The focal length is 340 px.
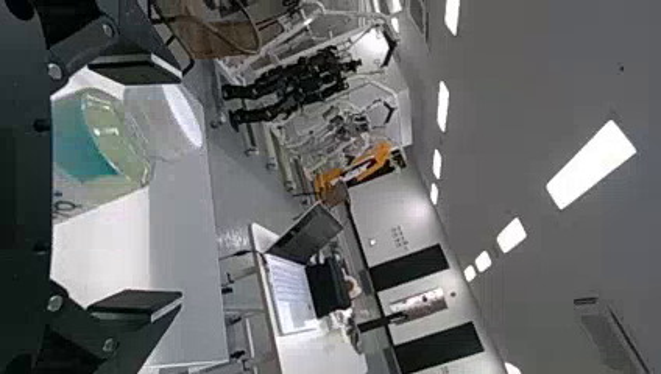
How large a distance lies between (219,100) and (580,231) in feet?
11.20

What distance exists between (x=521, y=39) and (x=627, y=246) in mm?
1833

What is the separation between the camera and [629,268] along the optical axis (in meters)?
2.53

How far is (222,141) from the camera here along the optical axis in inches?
117.48

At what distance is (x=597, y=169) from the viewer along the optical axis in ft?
8.19

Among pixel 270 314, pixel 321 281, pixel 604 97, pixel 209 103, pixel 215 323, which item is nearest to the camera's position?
pixel 215 323

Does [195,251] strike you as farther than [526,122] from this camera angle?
No

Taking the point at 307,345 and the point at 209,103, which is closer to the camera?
the point at 307,345

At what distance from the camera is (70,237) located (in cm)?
30.3

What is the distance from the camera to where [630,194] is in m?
2.27

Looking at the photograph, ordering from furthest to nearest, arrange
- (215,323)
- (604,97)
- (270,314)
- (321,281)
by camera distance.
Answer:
1. (604,97)
2. (321,281)
3. (270,314)
4. (215,323)

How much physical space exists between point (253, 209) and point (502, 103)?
276.1cm

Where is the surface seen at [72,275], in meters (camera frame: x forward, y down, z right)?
(0.290, 0.077, -0.227)

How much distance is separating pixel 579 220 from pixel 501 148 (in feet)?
4.16

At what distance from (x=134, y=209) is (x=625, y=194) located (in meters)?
2.95

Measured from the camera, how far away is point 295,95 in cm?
325.7

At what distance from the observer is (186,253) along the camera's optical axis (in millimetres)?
377

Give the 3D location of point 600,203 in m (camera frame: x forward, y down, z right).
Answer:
(2.584, 0.137, 2.049)

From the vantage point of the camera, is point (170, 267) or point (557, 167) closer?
point (170, 267)

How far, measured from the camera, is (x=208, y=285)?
0.35 m

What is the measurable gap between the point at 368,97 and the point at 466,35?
1.64 meters

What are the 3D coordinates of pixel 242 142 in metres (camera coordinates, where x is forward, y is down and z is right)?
(3.458, -0.440, -0.946)

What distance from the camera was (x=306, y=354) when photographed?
1069mm
